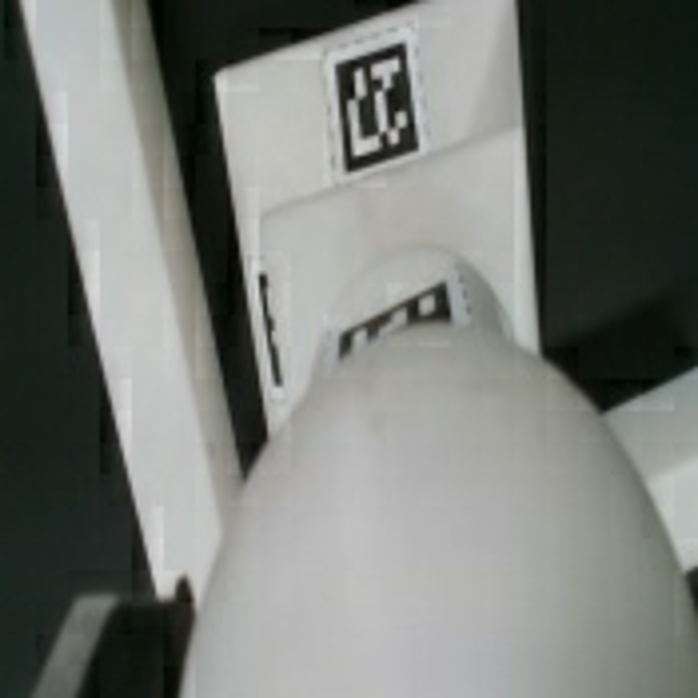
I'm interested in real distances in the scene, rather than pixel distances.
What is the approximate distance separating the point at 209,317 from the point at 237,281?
14 mm

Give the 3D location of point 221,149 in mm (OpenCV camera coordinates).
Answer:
(-38, -34, 190)

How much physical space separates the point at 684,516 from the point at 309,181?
0.405 feet

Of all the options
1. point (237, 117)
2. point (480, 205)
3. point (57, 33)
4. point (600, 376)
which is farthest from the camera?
point (600, 376)

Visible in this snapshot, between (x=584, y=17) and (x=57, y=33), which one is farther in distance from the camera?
(x=584, y=17)

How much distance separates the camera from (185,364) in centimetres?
17.9

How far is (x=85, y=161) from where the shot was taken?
0.554 ft

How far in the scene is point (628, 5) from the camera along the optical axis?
185mm

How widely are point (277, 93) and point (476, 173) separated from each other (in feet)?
0.234

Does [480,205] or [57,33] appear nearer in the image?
[480,205]

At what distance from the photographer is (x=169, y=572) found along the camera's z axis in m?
0.189

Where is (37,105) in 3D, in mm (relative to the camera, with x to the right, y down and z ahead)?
(-89, -39, 187)

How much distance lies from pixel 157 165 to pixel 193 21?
0.029 meters

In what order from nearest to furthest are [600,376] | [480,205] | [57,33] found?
[480,205], [57,33], [600,376]

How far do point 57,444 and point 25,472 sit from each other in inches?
0.45

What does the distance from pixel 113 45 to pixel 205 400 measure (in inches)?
2.29

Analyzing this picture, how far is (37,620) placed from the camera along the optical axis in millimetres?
217

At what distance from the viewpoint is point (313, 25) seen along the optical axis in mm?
184

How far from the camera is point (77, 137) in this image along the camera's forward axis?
0.551 ft

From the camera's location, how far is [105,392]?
0.203 meters

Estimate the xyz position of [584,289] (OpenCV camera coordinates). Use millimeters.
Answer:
(77, -11, 200)

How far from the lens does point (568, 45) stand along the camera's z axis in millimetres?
186

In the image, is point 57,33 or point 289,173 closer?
point 57,33
